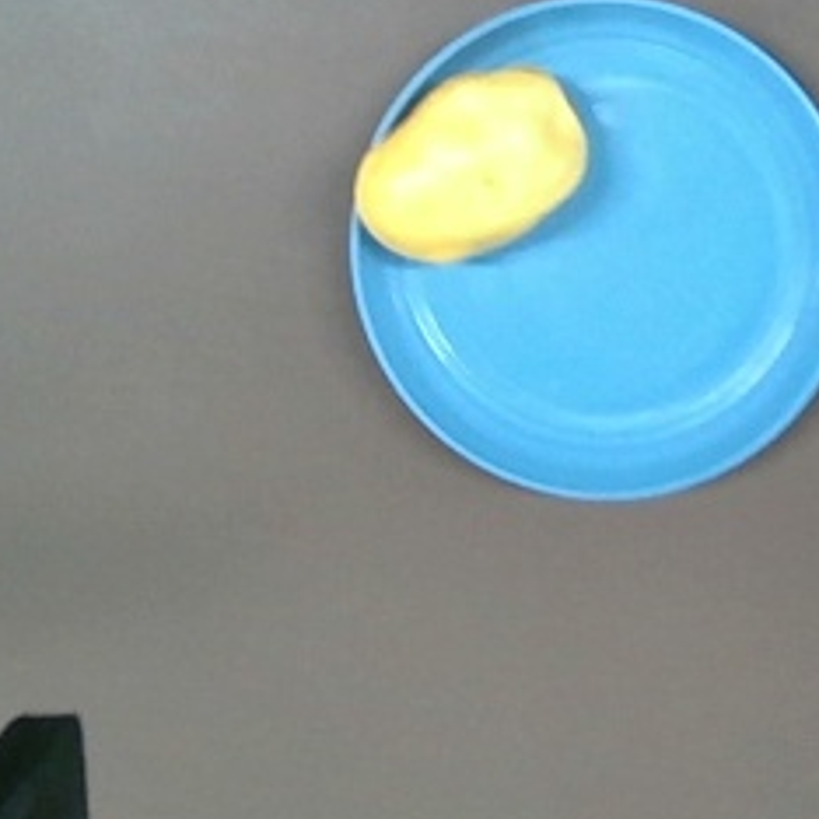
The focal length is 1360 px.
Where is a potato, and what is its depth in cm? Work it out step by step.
Pixel: (467, 166)
Edge pixels: (392, 251), (558, 85)
Apparent size = sqrt((558 - 392)^2 + (251 - 85)^2) = 235 px
True size: about 9.0 cm
Distance from the camera = focal length * true size / apparent size = 1360 * 9.0 / 235 = 52.1 cm
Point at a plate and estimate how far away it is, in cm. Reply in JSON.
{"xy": [687, 323], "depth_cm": 55.2}
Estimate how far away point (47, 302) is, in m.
0.58
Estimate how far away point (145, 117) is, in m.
0.57
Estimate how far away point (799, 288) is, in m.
0.54
